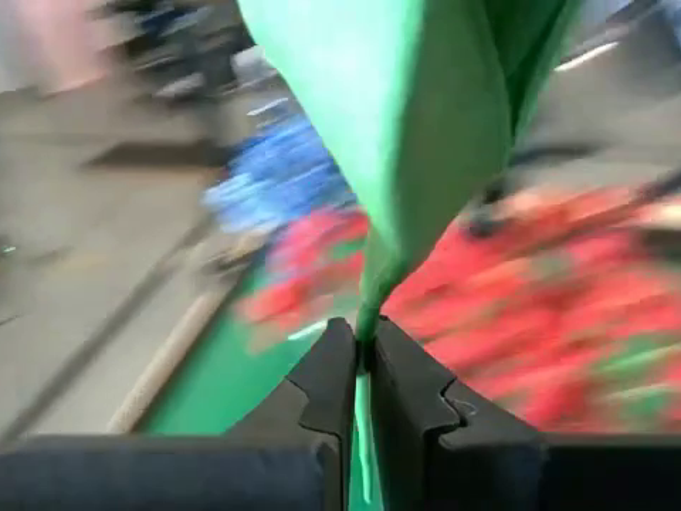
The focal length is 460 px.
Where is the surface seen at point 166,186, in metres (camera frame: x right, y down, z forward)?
(-1.138, -0.449, 2.939)

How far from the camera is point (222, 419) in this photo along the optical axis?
1.783ft

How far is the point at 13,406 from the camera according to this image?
1624 millimetres

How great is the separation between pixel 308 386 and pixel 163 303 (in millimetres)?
2129

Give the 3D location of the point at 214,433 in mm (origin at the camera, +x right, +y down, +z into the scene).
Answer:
(-147, 208, 526)

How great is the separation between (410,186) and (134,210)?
9.665ft

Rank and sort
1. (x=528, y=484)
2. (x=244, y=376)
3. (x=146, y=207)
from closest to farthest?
(x=528, y=484)
(x=244, y=376)
(x=146, y=207)

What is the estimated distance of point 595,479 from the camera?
3.6 cm

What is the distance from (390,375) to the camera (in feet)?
0.25

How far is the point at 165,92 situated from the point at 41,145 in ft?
3.88

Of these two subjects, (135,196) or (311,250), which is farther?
(135,196)

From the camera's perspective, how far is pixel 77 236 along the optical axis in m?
2.55

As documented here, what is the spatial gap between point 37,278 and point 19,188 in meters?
1.26

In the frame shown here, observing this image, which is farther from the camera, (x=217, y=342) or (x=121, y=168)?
(x=121, y=168)

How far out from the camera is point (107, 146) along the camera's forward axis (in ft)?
11.64

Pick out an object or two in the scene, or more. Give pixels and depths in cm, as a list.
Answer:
- green leaf (426,128): 7.5 cm

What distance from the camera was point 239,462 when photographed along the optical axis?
0.112 ft

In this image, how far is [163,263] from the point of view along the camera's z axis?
2.27 m
